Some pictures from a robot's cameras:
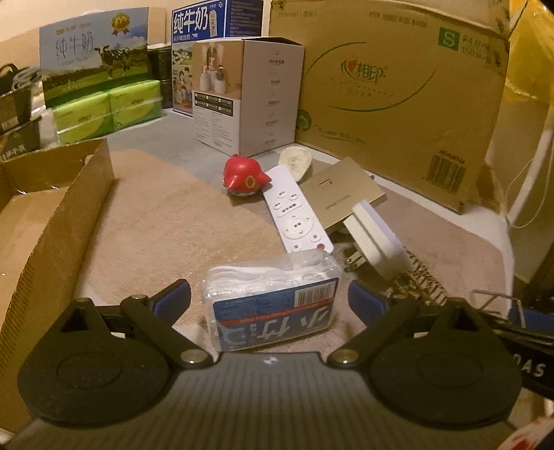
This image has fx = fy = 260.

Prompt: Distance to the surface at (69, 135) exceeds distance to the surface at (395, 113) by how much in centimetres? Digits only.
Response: 7.7

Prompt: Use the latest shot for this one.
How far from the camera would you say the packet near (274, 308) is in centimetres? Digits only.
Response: 13.5

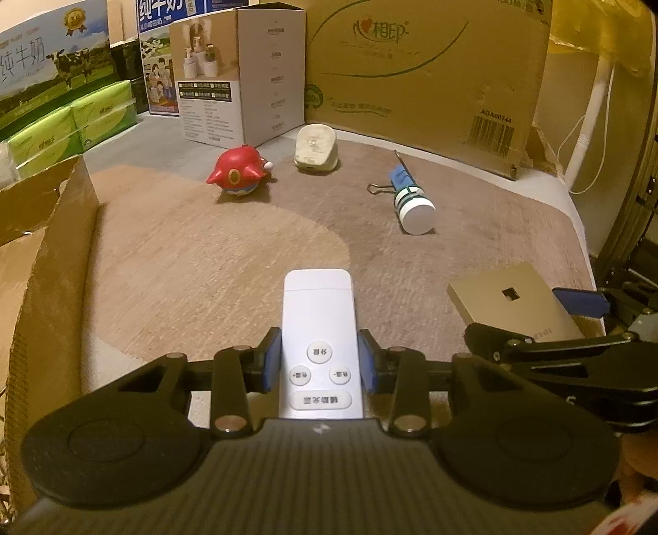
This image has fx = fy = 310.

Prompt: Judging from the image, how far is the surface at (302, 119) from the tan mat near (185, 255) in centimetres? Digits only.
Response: 29.8

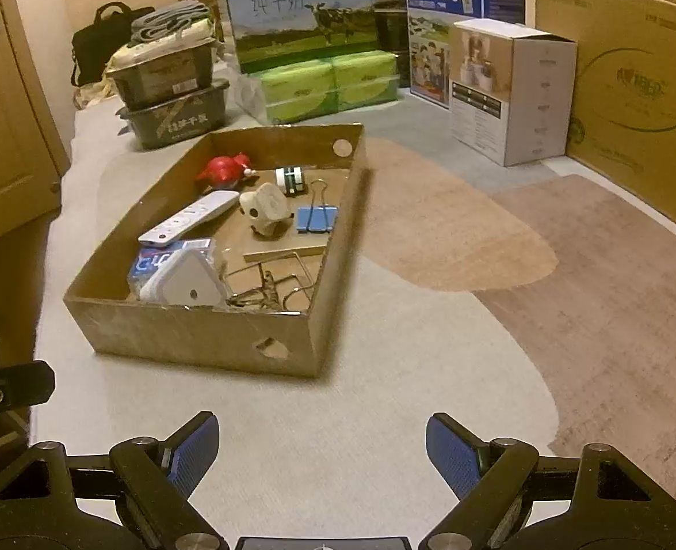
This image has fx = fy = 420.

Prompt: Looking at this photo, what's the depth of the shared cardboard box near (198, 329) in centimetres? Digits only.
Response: 28.9

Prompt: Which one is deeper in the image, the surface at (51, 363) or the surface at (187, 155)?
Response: surface at (187, 155)

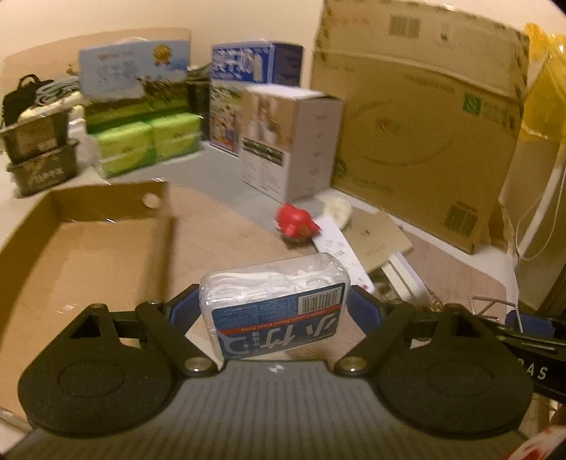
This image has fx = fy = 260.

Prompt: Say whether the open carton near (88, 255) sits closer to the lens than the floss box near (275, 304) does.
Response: No.

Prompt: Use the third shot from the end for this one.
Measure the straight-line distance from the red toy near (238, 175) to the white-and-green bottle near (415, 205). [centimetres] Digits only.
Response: 15.0

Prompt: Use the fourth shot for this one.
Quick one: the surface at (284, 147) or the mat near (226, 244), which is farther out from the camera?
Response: surface at (284, 147)

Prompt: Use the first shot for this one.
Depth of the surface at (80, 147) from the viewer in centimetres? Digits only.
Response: 26.8

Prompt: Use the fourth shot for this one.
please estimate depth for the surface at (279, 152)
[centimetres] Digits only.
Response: 41.3

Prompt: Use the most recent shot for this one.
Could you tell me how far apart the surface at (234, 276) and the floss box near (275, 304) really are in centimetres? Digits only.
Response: 2.7

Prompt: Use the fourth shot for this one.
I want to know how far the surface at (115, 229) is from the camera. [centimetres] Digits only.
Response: 34.2

